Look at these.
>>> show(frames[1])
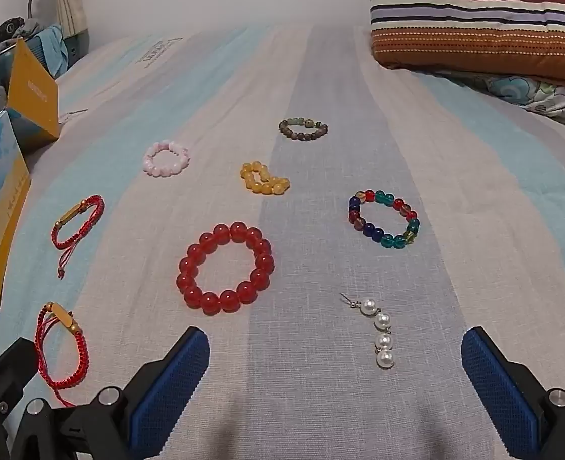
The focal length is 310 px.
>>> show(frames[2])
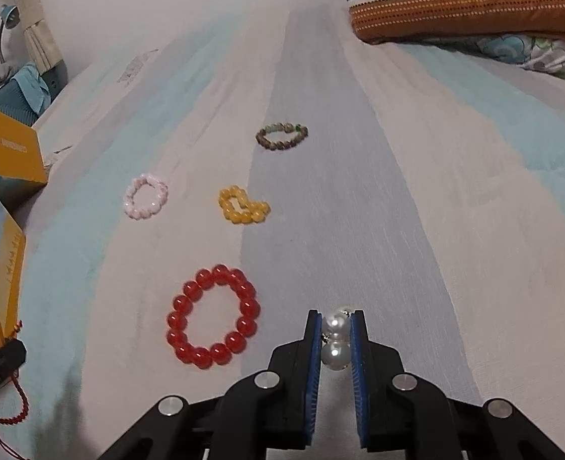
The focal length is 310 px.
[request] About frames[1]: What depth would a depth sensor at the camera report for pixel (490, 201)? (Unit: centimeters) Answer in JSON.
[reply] {"result_cm": 27.3}
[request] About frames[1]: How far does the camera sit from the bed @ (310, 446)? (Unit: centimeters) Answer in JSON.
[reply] {"result_cm": 13.7}
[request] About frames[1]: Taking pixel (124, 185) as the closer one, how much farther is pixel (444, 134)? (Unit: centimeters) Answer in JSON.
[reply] {"result_cm": 8.1}
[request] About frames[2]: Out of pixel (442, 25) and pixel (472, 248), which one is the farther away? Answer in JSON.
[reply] {"result": "pixel (442, 25)"}
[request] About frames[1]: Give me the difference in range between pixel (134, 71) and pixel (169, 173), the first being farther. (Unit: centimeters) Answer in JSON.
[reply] {"result_cm": 47.4}
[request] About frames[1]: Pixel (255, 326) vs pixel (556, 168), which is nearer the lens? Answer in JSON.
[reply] {"result": "pixel (255, 326)"}
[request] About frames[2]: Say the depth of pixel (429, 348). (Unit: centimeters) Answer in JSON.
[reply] {"result_cm": 16.8}
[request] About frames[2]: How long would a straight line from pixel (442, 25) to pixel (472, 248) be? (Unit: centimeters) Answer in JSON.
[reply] {"result_cm": 64.9}
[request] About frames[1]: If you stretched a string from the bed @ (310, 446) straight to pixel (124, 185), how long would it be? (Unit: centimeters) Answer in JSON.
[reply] {"result_cm": 30.2}
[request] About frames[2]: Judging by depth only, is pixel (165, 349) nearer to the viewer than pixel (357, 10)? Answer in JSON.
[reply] {"result": true}
